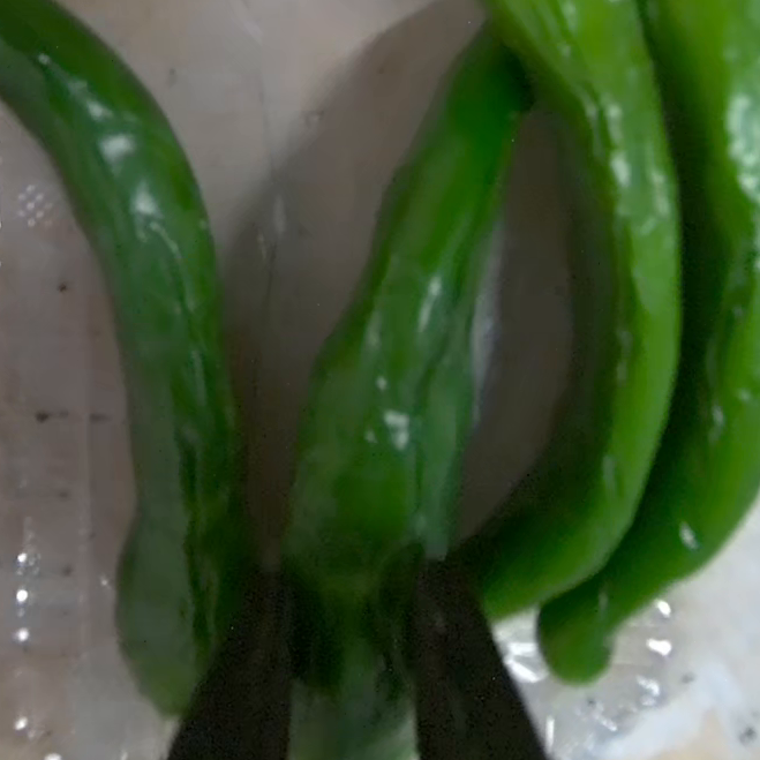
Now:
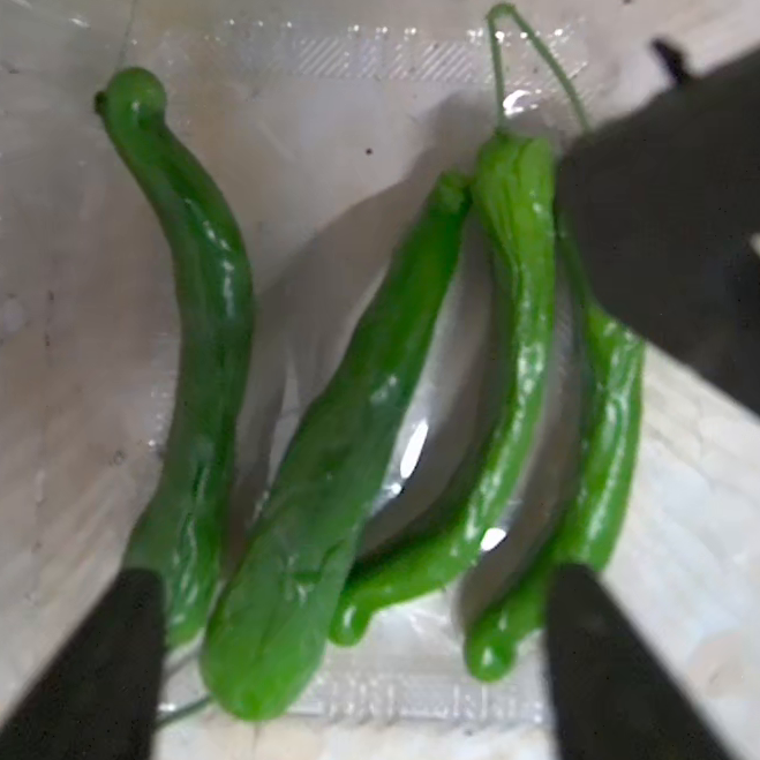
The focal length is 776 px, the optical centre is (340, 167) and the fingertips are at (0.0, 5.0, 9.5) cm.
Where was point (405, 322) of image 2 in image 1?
[447, 200]
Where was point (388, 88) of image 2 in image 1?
out of view
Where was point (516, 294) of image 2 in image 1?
[602, 154]
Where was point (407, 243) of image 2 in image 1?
[442, 101]
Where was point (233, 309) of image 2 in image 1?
[159, 214]
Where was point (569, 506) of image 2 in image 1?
[691, 441]
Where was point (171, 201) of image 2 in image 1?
[13, 68]
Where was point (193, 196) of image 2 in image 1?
[44, 49]
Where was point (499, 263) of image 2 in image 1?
[556, 115]
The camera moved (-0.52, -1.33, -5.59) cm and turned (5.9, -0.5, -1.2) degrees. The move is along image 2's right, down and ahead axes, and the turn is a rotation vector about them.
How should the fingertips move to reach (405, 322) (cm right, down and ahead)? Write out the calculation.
In image 1: (447, 200)
Lens distortion: small, but non-square pixels can throw off triangulation
Depth by eye ≈ 14.7 cm
Right of the camera ≈ 1.2 cm
Down from the camera ≈ 2.7 cm
Offset = (right, down, depth) - fingertips = (1.2, 2.7, 14.7) - (0.0, 5.0, 9.5) = (1.2, -2.3, 5.2) cm
Between the fingers? no
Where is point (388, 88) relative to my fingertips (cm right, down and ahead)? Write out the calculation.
In image 1: out of view, so can't triangulate
Depth by eye ≈ 16.3 cm
Right of the camera = (x - centre x) × depth / focal length = (388 - 340) × 16.3 / 776 = 1.0 cm
Down from the camera = (y - centre y) × depth / focal length = (88 - 167) × 16.3 / 776 = -1.7 cm
Offset = (right, down, depth) - fingertips = (1.0, -1.7, 16.3) - (0.0, 5.0, 9.5) = (1.0, -6.7, 6.8) cm
Between the fingers? no
